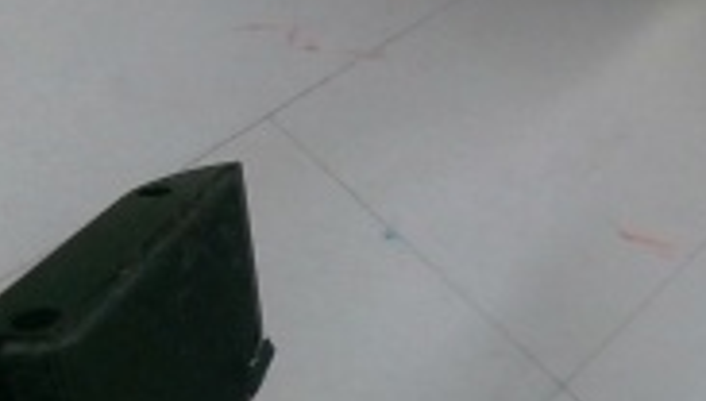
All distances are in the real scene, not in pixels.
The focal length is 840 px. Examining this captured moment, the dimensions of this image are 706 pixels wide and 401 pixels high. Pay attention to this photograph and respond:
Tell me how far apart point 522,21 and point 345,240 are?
0.08m

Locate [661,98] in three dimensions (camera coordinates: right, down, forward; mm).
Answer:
(78, -27, 207)

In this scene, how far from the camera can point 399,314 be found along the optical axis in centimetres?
17.3

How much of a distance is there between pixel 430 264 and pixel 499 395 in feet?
0.11

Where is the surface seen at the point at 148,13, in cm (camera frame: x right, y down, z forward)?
(-4.8, -4.5, 22.4)

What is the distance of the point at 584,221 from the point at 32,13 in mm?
140

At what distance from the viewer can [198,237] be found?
0.306ft

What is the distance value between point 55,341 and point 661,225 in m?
0.15

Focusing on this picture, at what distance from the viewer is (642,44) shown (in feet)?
0.71

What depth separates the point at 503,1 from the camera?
0.743ft

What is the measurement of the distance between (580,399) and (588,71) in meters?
0.09

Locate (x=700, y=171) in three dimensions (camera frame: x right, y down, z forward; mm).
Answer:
(84, -8, 193)

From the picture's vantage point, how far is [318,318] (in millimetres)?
173

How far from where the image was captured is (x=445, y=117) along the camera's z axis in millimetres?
204

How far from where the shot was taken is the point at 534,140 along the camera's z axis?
7.85 inches

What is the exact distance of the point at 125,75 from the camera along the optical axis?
0.694 feet

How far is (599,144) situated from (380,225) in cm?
5.8

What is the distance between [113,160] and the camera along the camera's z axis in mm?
197
